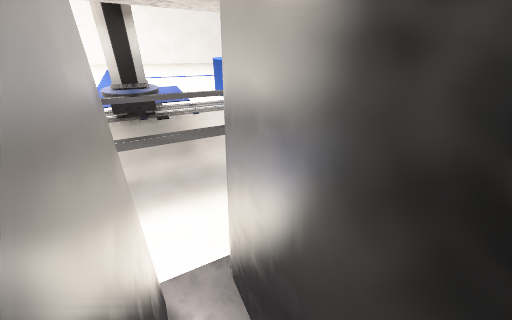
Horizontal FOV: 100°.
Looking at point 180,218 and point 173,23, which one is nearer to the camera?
point 180,218

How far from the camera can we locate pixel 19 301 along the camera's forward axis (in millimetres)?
61

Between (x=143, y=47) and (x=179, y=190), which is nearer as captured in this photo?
(x=179, y=190)

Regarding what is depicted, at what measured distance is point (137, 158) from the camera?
4.176 ft

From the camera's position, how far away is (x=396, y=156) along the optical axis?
0.107 meters

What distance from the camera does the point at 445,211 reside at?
93 mm

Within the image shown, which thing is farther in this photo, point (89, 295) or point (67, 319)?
point (89, 295)

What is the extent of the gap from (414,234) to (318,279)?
0.365 ft

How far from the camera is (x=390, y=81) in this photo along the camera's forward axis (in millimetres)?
103

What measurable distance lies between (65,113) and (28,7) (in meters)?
0.054

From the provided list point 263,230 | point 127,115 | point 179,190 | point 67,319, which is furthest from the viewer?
point 127,115

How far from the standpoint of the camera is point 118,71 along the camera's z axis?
1.799 metres

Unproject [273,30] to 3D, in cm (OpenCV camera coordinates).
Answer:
(1.4, -10.7, 17.6)

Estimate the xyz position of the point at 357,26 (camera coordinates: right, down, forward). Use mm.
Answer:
(53, -70, 112)

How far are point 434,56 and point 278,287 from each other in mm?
283

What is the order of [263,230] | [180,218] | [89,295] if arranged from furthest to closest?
[180,218], [263,230], [89,295]

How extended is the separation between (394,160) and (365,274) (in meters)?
0.082

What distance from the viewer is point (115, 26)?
1664 mm

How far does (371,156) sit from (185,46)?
21.007ft

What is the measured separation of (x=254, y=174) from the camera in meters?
0.272

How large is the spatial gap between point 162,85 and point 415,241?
3521 millimetres

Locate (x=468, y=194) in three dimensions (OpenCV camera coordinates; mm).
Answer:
(84, 14, 85)

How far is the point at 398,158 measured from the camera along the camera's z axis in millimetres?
107
